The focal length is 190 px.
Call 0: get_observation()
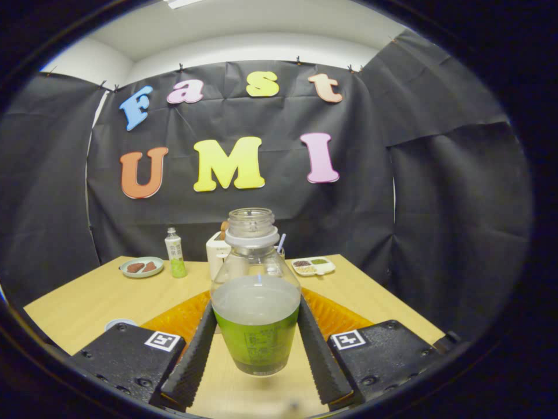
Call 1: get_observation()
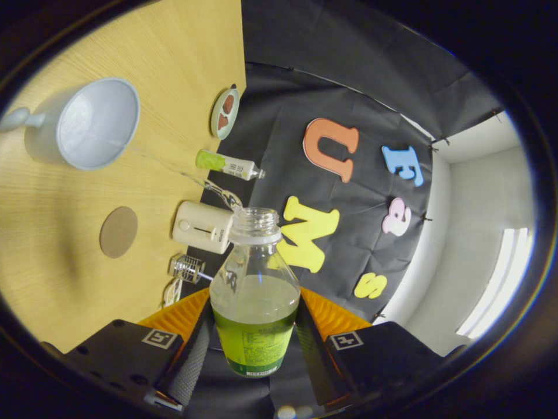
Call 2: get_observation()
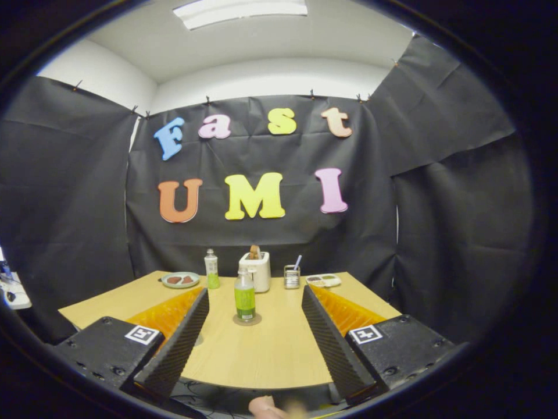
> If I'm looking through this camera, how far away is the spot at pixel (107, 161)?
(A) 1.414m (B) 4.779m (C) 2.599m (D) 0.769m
(D)
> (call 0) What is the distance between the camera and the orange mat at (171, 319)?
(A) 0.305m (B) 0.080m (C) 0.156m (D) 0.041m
(B)
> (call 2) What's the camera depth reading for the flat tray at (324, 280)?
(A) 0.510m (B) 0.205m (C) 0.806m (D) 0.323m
(C)
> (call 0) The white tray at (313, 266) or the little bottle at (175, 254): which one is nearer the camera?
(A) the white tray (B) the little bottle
(B)
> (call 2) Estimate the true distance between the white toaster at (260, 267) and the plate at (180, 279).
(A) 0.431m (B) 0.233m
(A)
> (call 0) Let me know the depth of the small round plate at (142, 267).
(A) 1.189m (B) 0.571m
(B)
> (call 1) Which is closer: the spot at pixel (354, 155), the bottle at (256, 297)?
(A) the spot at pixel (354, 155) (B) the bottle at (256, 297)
(B)
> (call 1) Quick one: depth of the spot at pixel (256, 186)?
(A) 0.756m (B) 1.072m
(A)
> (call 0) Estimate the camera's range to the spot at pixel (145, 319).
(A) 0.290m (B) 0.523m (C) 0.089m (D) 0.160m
(A)
